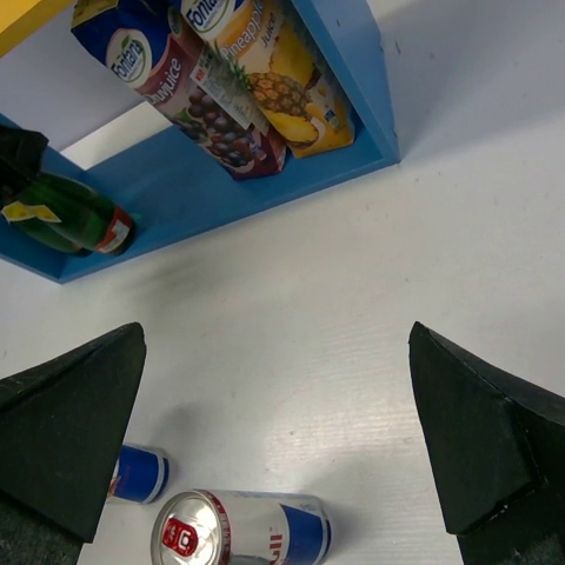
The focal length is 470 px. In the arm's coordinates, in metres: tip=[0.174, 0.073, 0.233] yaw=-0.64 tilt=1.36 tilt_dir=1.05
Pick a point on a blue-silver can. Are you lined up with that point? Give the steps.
Blue-silver can: at (141, 471)
Spot straight below the gripper: (450, 430)
Gap right in the picture ≈ -0.265 m
Gap up in the picture ≈ -0.021 m
Picture right, in the arm's axes = (cos(yaw), sin(yaw)) = (cos(-0.64), sin(-0.64)) = (0.802, -0.597)
Picture up, in the arm's axes = (-sin(yaw), cos(yaw)) = (0.597, 0.802)
Move = gap right × picture right + gap up × picture up = -0.265 × (0.802, -0.597) + (-0.021) × (0.597, 0.802) = (-0.225, 0.141) m
Target = tip + move = (0.174, 0.073) + (-0.225, 0.141) = (-0.051, 0.214) m
Length of the move = √((-0.225)² + 0.141²) = 0.266 m
Lined up (within 0.02 m)? 0.266 ≥ 0.02, so no
